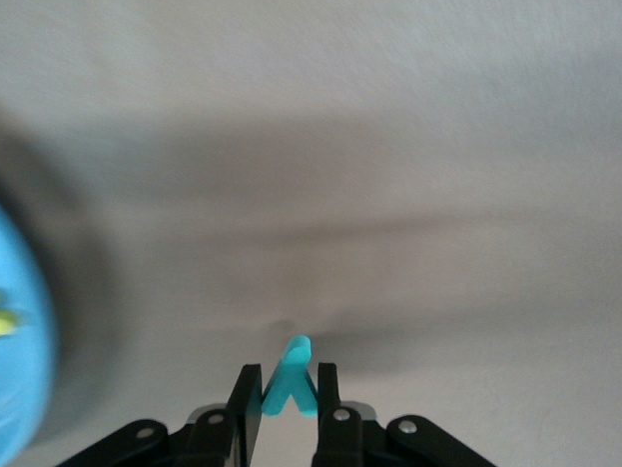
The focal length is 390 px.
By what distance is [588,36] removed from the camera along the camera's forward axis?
0.126 meters

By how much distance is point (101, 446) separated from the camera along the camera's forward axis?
0.337 feet

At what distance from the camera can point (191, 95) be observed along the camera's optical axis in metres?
0.136

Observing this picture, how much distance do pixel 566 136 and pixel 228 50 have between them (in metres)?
0.123

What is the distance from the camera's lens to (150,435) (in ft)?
0.350

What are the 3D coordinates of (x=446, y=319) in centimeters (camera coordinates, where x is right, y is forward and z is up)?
(5.8, 16.4, -3.7)

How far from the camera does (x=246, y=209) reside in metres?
0.150

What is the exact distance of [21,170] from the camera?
146mm

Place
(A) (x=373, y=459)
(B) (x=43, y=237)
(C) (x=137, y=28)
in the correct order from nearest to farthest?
(A) (x=373, y=459) < (C) (x=137, y=28) < (B) (x=43, y=237)

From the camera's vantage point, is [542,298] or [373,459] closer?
[373,459]

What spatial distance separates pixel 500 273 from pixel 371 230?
0.057 m

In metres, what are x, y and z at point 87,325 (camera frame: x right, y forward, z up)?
(-0.098, 0.169, -0.040)

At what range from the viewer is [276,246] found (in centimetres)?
15.5

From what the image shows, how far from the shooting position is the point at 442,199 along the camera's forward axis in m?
0.146

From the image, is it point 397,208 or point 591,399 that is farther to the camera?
point 591,399

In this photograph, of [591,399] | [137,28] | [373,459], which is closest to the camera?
[373,459]

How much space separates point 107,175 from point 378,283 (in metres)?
0.114

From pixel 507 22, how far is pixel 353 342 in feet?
0.435

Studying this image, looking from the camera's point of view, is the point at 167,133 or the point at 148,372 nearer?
the point at 167,133

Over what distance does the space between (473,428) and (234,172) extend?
16.5 cm

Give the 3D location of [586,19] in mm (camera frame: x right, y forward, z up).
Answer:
(89, 125, 69)

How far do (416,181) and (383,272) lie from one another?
0.039m

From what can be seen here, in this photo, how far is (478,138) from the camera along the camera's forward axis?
5.44 inches
